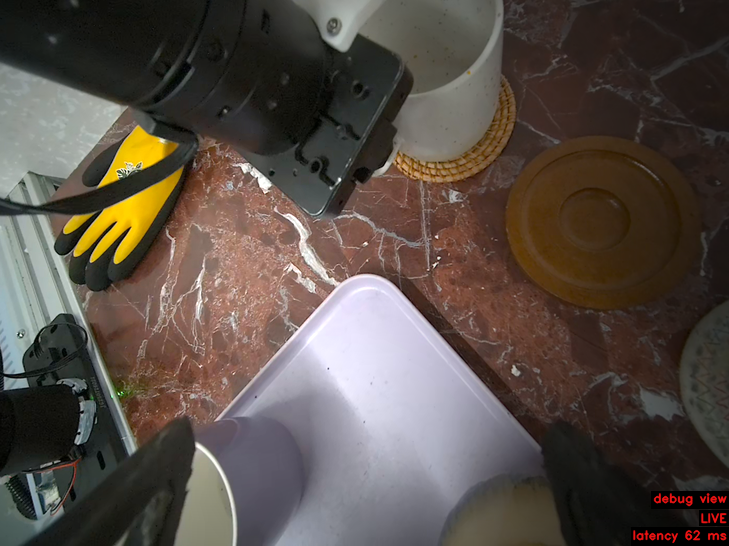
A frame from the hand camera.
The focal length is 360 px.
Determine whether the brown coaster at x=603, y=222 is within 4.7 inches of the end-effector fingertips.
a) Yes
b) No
b)
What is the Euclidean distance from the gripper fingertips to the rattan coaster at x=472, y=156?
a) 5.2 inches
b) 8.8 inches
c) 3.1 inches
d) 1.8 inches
b)
